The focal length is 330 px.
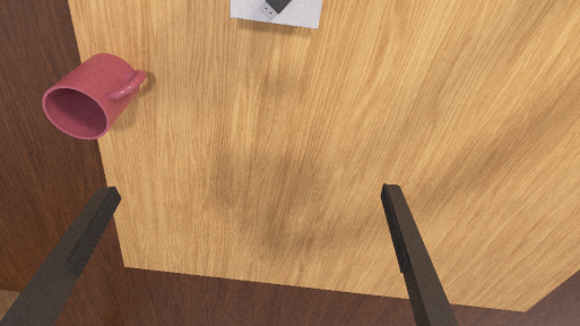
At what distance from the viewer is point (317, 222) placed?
650 millimetres

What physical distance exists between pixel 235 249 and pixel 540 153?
0.59m

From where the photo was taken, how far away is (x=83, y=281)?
6.805 ft

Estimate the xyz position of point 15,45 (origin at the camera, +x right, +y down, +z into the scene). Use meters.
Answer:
(-0.927, -0.396, 1.135)

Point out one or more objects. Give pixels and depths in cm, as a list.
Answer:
- mug (98, 86): 39.1 cm

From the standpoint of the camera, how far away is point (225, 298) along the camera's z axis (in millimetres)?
2173

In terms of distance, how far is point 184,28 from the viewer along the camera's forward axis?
1.372 ft

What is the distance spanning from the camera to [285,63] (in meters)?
0.44

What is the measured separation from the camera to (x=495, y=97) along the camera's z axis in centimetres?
46.7

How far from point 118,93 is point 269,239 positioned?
41.3 centimetres

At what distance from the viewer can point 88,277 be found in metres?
2.05

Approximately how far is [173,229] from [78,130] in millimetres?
308

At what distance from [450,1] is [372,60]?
11.2 cm

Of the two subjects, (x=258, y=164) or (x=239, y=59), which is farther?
(x=258, y=164)

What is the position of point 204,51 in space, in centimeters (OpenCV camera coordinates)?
(-11.3, -14.7, 43.6)

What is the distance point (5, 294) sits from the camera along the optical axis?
2.13 m
